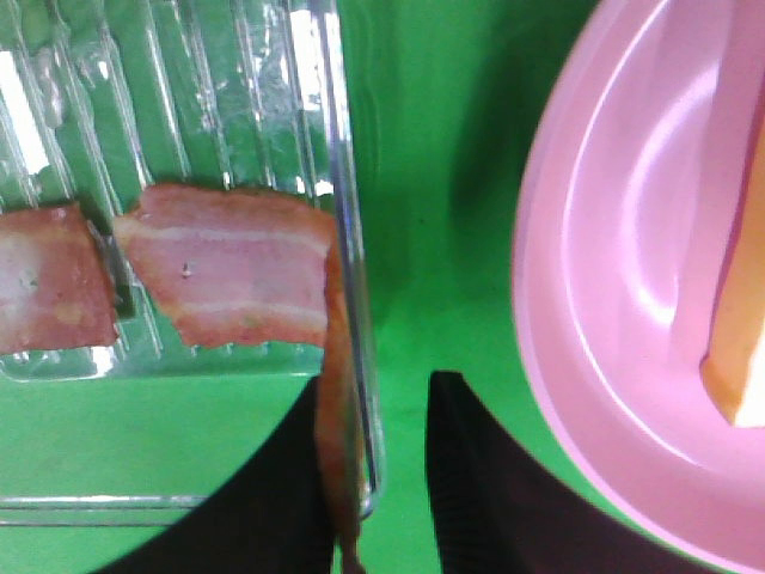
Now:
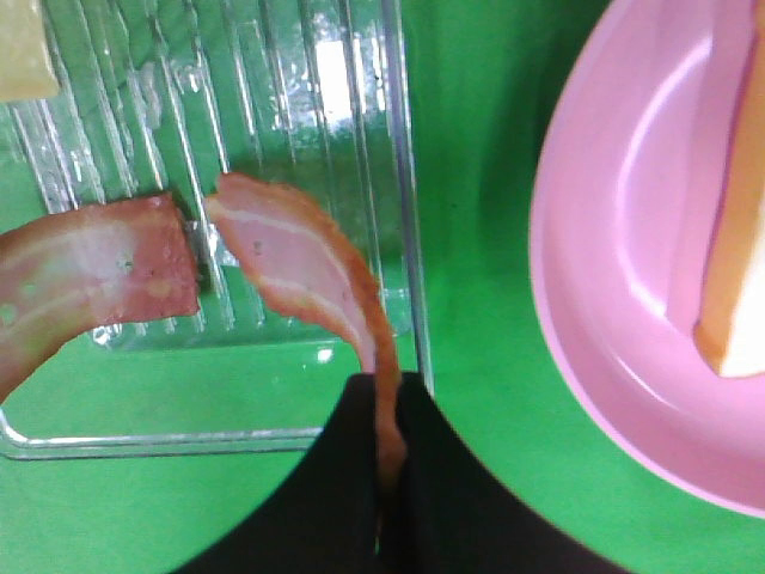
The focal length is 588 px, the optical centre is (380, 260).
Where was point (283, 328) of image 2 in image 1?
[221, 357]
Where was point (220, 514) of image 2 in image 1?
hidden
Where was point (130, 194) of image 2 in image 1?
[32, 202]
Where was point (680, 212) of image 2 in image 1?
[687, 234]
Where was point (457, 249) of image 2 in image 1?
[423, 273]
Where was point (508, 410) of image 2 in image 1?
hidden
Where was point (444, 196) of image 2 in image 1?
[407, 211]
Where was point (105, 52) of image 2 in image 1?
out of view
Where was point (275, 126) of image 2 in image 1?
[202, 127]
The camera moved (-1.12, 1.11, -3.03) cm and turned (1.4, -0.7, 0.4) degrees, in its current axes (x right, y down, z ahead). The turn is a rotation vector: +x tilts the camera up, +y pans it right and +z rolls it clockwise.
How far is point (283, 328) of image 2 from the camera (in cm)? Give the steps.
In image 1: (221, 357)
Lens distortion: small
Corrected for the turn = (221, 357) rotated by (-1.4, 0.7, -0.4) degrees = (229, 373)
Disparity in x = 229 − 283 = -54 px
Pixels from centre = 229 − 380 = -151 px
Depth = (focal length × move right − pixels from centre × move ahead) ÷ disparity = (588 × (-1.12) − (-151) × (-3.03)) ÷ (-54) = (-658.56 − 457.53) ÷ (-54) = -1116.09 ÷ (-54) = 20.7 cm
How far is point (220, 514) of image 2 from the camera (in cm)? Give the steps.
In image 1: hidden, so can't triangulate
Depth ≈ 25.4 cm
